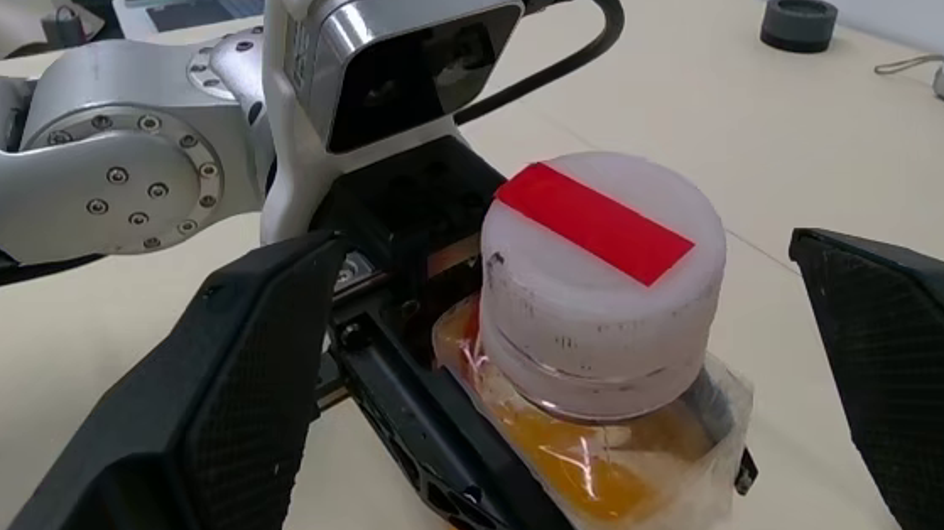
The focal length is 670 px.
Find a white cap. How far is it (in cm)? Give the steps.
Location: (595, 343)
Endpoints: (484, 283), (719, 288)
Span in pixels = sqrt((719 - 484)^2 + (288 - 283)^2) = 235 px
Actual span: about 4.0 cm
Distance from the camera = focal length * actual span / span in pixels = 670 * 4.0 / 235 = 11.4 cm
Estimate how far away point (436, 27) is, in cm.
13.1
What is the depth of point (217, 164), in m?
0.22
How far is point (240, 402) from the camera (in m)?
0.07
